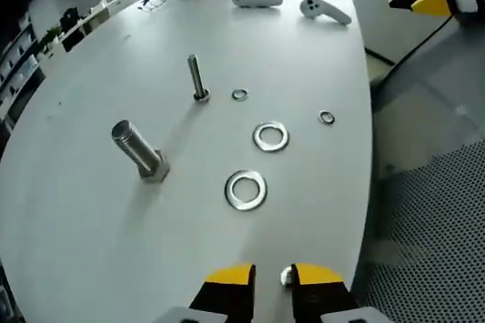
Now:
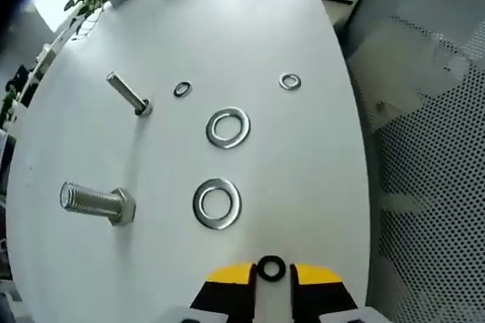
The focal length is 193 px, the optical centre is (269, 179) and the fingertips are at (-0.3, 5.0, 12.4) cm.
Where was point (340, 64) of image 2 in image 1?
[368, 116]
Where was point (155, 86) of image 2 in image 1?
[215, 82]
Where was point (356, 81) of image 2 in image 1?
[376, 135]
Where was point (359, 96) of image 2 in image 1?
[376, 148]
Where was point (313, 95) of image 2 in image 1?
[342, 134]
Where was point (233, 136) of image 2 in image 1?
[272, 144]
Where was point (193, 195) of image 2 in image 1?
[227, 177]
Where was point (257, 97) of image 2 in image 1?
[299, 121]
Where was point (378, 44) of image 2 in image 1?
[403, 107]
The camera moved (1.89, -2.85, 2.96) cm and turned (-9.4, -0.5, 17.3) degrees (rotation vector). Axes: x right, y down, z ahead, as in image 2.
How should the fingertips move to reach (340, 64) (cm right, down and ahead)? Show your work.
Match in image 1: (368, 116)
Lens distortion: too large to triangulate
Depth by eye ≈ 16.3 cm
Right of the camera ≈ 7.3 cm
Down from the camera ≈ -11.8 cm
From the fingertips = (right, down, depth) - fingertips = (7.3, -11.8, 16.3) - (-0.3, 5.0, 12.4) = (7.6, -16.8, 3.9) cm
Between the fingers? no
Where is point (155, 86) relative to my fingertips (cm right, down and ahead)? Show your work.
Match in image 1: (215, 82)
Lens distortion: too large to triangulate
Depth by eye ≈ 16.3 cm
Right of the camera ≈ -12.3 cm
Down from the camera ≈ -9.9 cm
From the fingertips = (right, down, depth) - fingertips = (-12.3, -9.9, 16.3) - (-0.3, 5.0, 12.4) = (-12.0, -14.9, 3.9) cm
Between the fingers? no
